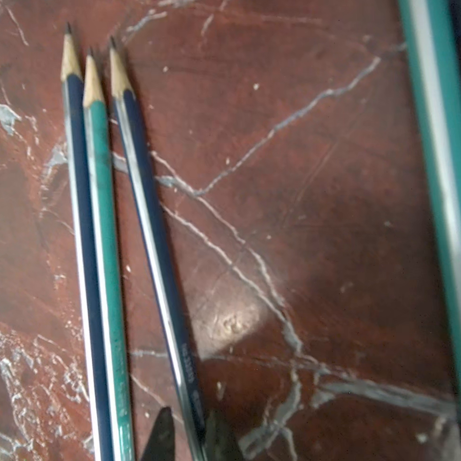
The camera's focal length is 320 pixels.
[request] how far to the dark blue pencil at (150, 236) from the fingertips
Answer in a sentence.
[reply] The gap is 5.4 cm.
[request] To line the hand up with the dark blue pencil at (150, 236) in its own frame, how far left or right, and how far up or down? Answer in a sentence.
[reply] Move the gripper 1.3 cm to the left and 4.5 cm up.
